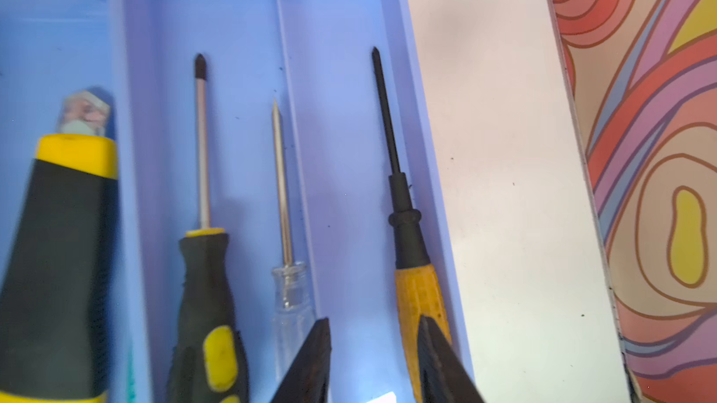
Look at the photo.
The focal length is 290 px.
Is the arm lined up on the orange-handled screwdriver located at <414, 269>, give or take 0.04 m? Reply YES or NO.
YES
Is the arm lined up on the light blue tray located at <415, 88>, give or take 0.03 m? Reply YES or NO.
NO
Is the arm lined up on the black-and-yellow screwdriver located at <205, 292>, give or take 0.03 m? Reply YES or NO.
NO
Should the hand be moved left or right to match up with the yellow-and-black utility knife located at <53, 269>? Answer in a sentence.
The yellow-and-black utility knife located at <53, 269> is positioned to the gripper's left.
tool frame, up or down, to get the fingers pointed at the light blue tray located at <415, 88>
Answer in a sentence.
In the gripper frame, the vertical direction toward the light blue tray located at <415, 88> is up.
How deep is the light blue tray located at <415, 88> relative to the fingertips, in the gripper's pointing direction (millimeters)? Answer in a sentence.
Measured along the approach axis, the fingertips are short of the light blue tray located at <415, 88> by 81 mm.
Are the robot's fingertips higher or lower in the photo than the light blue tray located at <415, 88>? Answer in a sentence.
In the photo, the robot's fingertips appear lower than the light blue tray located at <415, 88>.
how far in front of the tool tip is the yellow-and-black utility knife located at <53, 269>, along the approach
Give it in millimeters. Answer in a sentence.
The forward offset of the yellow-and-black utility knife located at <53, 269> from the gripper's fingertips along the approach axis is 35 mm.
